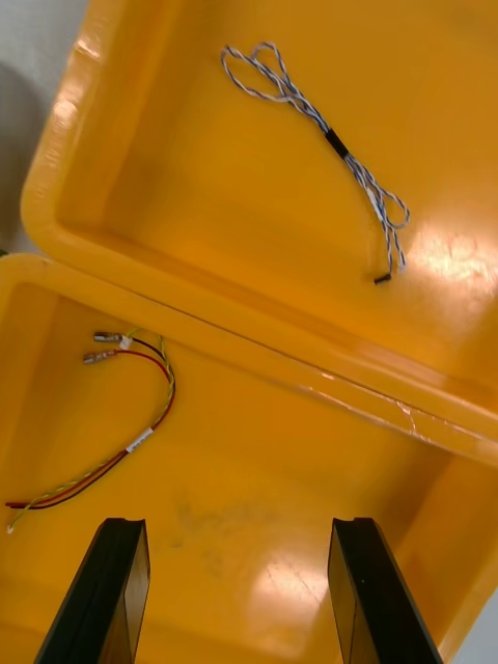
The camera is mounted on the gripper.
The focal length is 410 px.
(1) distance camera the surface at column 198, row 25
Give it in cm. Answer in a sentence.
Solution: I'd estimate 23.9 cm.
(2) Is the surface at column 63, row 139 or the surface at column 278, row 566 the nearer one? Tell me briefly.
Solution: Going with the surface at column 63, row 139.
(3) What is the depth value of the surface at column 199, row 64 in cm? Tell me briefly.
Solution: Close to 24.3 cm.
